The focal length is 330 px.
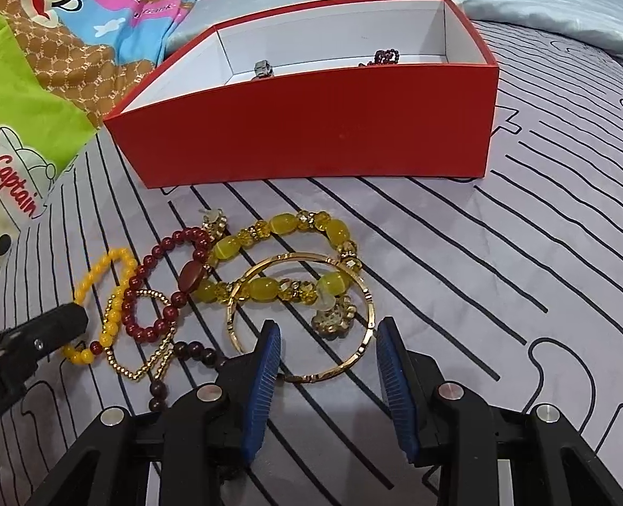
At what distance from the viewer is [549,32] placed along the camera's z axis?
28.1 cm

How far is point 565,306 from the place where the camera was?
110 millimetres

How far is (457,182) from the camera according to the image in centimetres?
16.3

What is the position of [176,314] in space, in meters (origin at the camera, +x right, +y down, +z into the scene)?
(-0.065, 0.030, 0.148)

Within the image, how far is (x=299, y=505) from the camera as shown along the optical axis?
93mm

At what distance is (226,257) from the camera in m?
0.165

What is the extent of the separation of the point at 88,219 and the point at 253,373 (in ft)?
0.727

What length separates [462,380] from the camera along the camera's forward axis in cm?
10.8

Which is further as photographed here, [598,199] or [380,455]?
[598,199]

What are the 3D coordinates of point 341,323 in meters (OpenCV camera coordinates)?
(0.012, 0.027, 0.126)

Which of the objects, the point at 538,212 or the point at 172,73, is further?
the point at 172,73

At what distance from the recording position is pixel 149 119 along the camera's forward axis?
6.50 inches

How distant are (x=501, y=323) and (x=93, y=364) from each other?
0.200 metres

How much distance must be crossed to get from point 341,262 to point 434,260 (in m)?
0.041

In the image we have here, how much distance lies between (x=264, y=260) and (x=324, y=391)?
6.8 cm

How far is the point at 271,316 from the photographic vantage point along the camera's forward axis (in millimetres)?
143

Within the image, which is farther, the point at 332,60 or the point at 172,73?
the point at 332,60

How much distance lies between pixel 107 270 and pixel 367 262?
0.162 m

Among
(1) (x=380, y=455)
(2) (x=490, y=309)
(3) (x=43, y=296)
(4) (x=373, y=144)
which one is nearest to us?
(1) (x=380, y=455)

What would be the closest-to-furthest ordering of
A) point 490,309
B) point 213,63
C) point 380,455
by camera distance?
1. point 380,455
2. point 490,309
3. point 213,63

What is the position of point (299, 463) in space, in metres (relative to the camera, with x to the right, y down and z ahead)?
(-0.005, 0.077, 0.103)

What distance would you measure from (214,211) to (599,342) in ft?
0.662

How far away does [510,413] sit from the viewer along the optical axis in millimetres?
68
